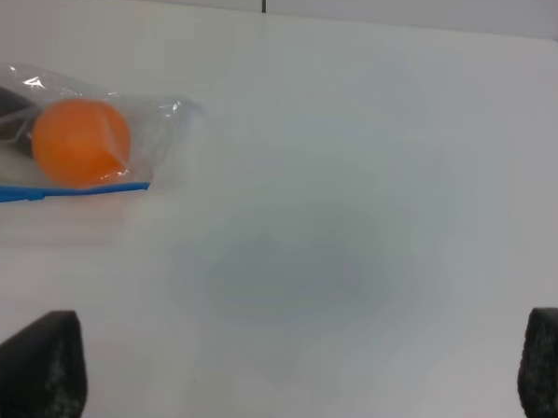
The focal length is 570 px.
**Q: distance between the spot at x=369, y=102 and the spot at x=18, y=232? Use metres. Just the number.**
0.356

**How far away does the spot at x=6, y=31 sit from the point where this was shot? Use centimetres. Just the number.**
61.0

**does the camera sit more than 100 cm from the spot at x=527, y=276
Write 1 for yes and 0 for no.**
0

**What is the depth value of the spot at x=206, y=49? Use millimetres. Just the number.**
621

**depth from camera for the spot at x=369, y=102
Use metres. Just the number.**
0.593

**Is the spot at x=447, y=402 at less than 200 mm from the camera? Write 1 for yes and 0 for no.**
0

